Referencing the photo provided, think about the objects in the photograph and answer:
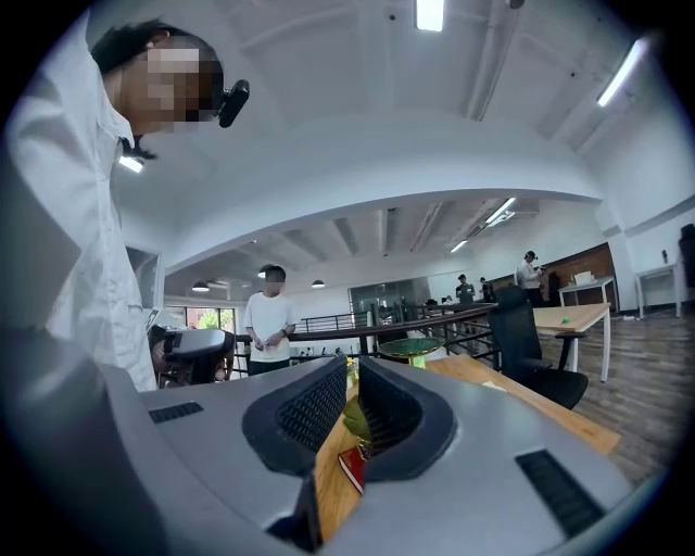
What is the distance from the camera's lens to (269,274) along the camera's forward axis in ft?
4.833

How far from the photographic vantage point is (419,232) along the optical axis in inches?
211.48

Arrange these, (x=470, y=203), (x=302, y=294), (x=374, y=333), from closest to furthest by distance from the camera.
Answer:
(x=374, y=333)
(x=470, y=203)
(x=302, y=294)

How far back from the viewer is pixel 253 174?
1915 millimetres

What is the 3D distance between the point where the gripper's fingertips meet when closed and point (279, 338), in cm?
142.9

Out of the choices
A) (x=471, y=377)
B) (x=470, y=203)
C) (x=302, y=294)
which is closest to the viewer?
(x=471, y=377)

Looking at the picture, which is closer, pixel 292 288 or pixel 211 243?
pixel 211 243

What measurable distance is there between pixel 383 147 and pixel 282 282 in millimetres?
1892

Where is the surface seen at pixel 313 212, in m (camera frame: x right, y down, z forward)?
(-0.361, -0.662, 1.578)

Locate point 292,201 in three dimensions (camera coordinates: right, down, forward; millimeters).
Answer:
(-620, -839, 1661)

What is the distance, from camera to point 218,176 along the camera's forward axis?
2.126 meters

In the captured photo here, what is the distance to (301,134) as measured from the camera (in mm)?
1877

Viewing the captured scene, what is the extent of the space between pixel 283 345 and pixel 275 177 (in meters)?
1.980

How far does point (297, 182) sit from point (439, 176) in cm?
156.3

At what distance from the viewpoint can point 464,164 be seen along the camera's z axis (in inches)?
54.21

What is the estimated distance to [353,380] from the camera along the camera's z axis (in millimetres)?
793

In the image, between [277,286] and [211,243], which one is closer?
[277,286]

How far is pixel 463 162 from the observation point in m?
1.384

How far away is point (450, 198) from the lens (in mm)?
1471

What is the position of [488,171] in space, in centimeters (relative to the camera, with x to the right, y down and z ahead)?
(155.9, -119.5, 130.8)

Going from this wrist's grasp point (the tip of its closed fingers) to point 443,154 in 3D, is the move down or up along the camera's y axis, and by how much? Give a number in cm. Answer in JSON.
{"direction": "up", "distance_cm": 144.3}

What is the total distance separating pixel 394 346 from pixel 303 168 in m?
2.111

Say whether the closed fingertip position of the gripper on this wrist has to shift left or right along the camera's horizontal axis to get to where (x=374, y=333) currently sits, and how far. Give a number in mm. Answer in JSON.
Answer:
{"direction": "right", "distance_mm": 221}

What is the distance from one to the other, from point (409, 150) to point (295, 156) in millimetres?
1420

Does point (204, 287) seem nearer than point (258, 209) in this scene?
No

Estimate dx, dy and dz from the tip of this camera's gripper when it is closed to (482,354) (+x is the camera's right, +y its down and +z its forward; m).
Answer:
(1.181, 0.624, 1.018)

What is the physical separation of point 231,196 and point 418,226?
5.102 metres
